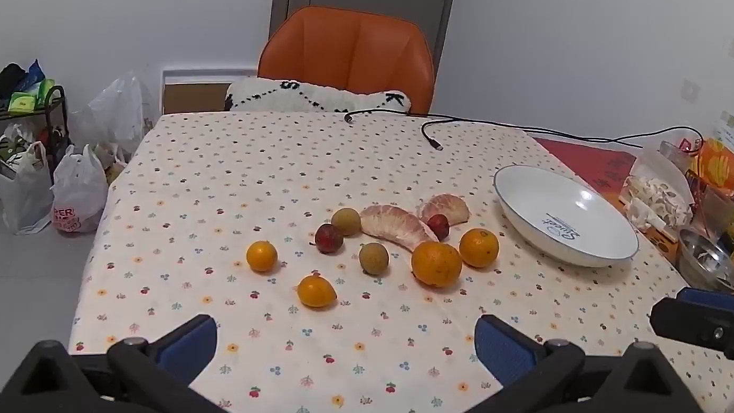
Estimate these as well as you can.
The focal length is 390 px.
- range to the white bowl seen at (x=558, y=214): 19.0 in.
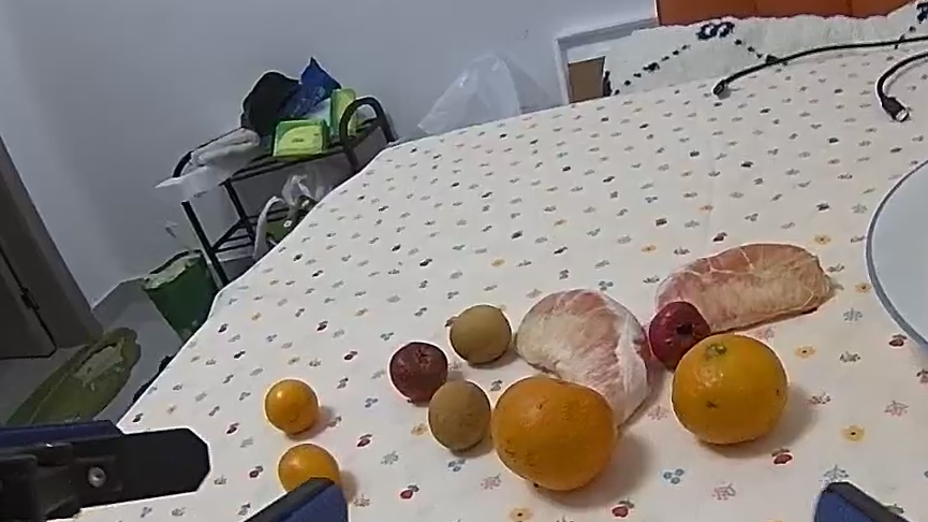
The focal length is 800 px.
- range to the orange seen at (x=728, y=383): 10.3 in.
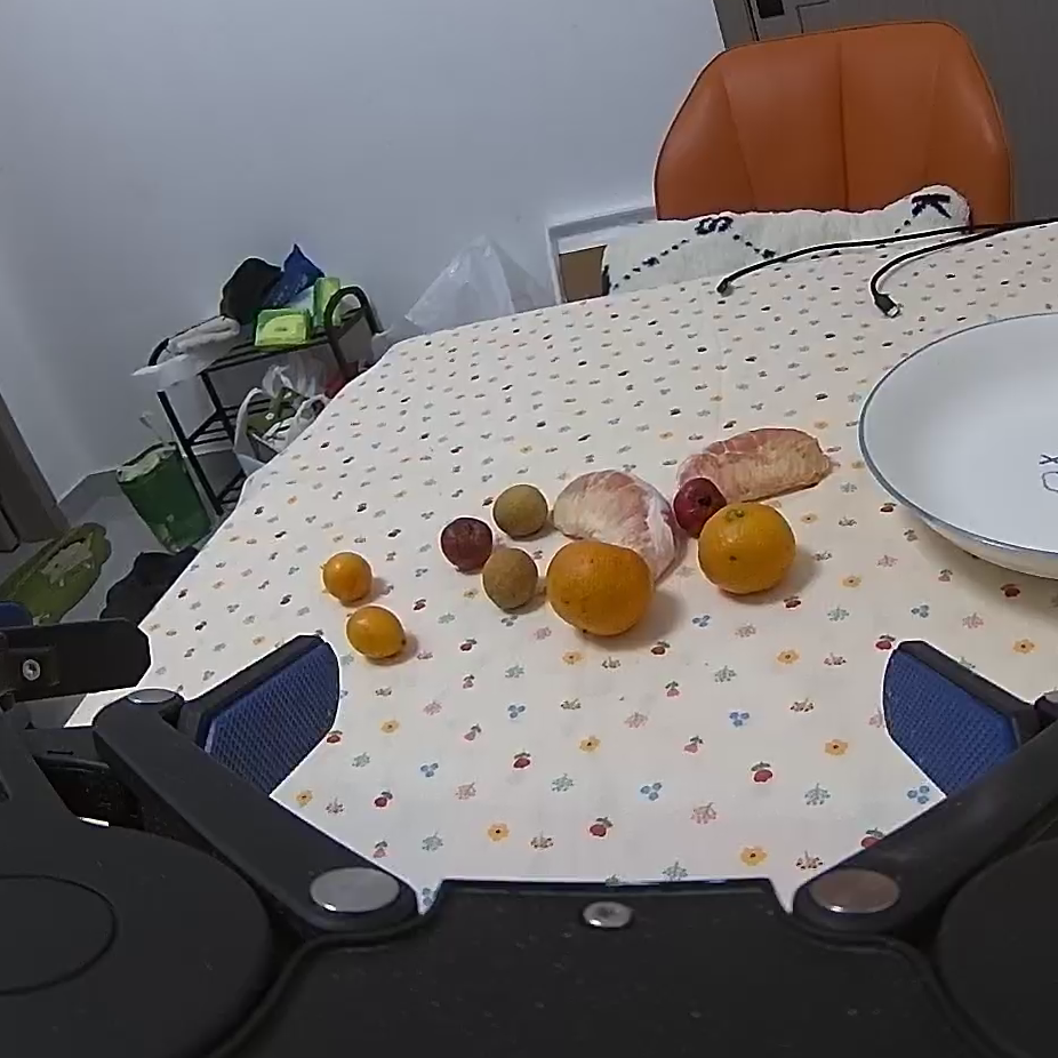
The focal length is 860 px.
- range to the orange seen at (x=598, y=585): 13.3 in.
